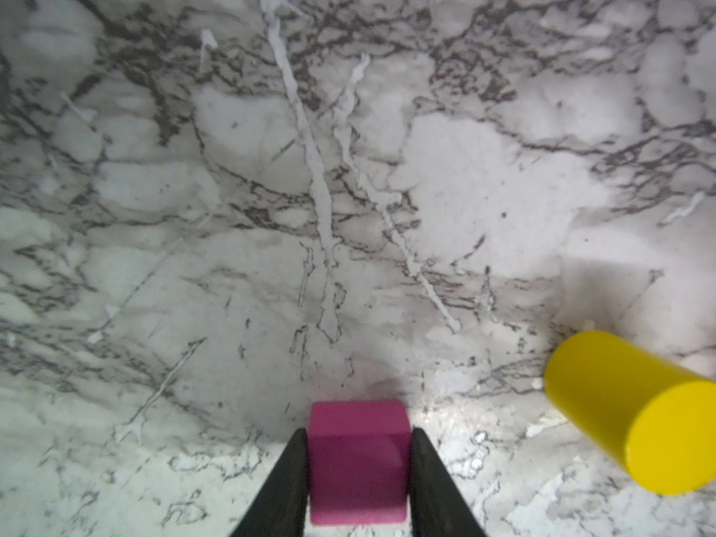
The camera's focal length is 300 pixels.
Find the distance between the yellow cylinder at 640,414 and the camera. In inches, please. A rough figure will do.
Answer:
3 in.
distance from the yellow cylinder at 640,414 to the surface at 375,88 in inches? A rough figure will do.
Answer:
4 in.
What's the depth of the surface at 62,432 in this frame in inches? A rough figure will do.
Answer:
4 in.
Depth reading at the pink cube at 357,465 in inches? A rough figure will do.
Answer:
3 in.
distance from camera to the surface at 115,406 in inches? A rough figure will do.
Answer:
4 in.
